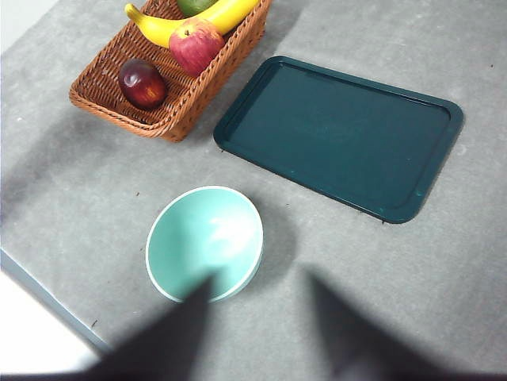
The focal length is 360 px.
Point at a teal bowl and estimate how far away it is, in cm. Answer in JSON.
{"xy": [207, 234], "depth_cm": 40.7}
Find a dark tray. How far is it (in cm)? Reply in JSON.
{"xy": [367, 143], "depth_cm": 41.1}
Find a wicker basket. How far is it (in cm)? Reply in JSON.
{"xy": [96, 93], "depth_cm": 52.1}
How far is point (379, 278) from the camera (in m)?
0.345
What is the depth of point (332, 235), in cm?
37.6
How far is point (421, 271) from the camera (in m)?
0.339
